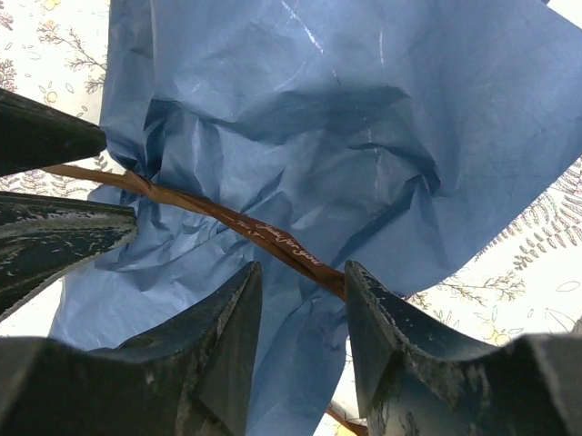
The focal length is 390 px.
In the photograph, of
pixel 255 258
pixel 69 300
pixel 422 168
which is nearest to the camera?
pixel 422 168

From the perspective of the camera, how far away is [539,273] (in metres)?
0.21

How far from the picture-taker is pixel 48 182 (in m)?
0.27

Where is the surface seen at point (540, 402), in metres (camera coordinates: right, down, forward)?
(0.020, 0.015, 0.031)

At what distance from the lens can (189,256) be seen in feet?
0.58

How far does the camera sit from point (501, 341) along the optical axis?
0.21 metres

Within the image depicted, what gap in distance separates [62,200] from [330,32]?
101 mm

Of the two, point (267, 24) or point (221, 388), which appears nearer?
point (221, 388)

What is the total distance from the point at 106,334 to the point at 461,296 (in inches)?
7.45

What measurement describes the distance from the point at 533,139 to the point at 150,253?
6.49 inches

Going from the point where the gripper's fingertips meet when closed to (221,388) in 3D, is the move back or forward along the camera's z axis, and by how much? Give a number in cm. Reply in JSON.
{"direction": "back", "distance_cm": 6.9}

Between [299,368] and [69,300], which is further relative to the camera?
[69,300]

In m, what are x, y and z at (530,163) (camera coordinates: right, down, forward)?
(0.083, -0.019, 0.132)

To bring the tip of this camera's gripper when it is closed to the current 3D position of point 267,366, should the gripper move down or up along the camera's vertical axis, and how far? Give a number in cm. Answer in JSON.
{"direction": "down", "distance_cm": 4.1}

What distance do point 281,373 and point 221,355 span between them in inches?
3.45

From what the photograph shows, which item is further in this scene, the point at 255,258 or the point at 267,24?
the point at 255,258

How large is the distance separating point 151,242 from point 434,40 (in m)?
0.15

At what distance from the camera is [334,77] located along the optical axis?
136mm

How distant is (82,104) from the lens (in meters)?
0.26

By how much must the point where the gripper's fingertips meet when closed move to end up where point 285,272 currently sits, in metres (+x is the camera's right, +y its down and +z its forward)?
(-0.007, 0.003, 0.020)

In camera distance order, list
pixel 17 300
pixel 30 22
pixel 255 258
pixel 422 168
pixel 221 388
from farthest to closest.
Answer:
pixel 30 22 → pixel 255 258 → pixel 422 168 → pixel 17 300 → pixel 221 388

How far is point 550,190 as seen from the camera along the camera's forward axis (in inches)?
8.28

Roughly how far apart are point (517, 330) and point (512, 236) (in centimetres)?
5.2

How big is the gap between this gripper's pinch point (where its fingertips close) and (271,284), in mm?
27

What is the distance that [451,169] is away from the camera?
144 millimetres

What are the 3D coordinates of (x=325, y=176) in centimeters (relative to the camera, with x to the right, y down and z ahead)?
(1.5, -1.8, 17.1)

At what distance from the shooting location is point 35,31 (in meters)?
0.27
